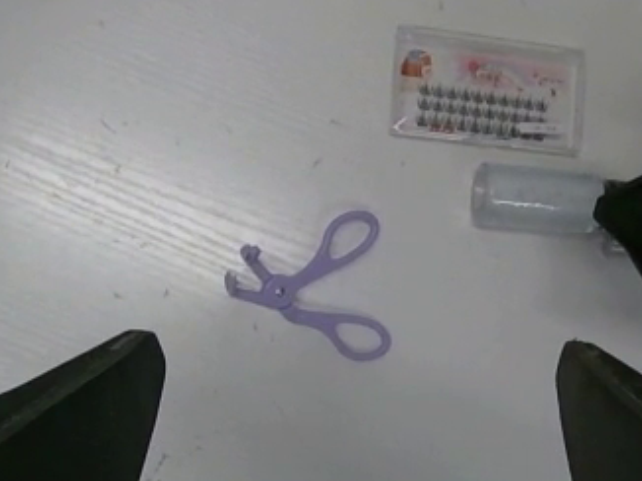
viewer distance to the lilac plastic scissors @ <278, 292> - 43.4 centimetres
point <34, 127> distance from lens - 43.3 centimetres
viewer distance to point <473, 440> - 44.5 centimetres
